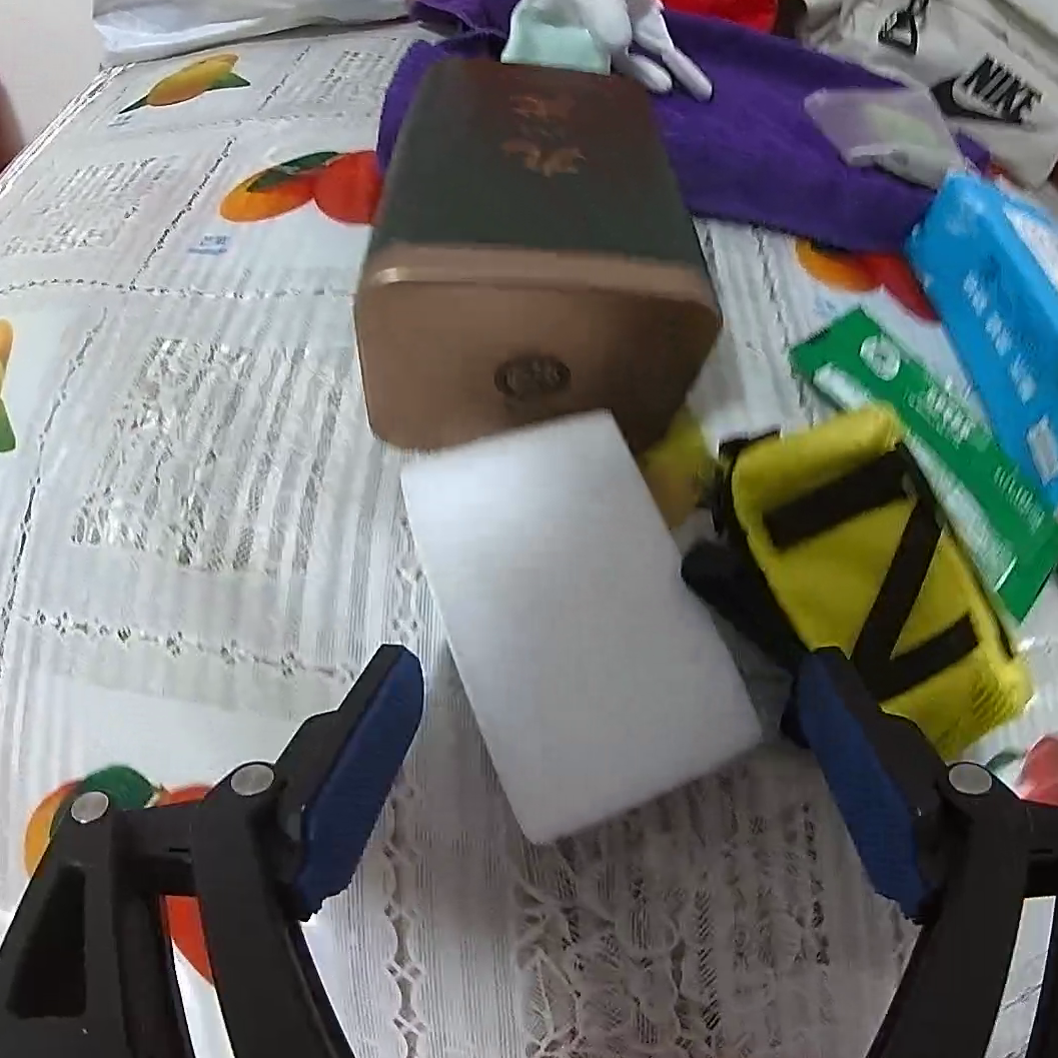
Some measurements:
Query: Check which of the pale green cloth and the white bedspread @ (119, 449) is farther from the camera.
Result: pale green cloth
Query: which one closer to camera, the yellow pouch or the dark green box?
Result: dark green box
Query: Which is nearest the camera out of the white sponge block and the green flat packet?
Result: white sponge block
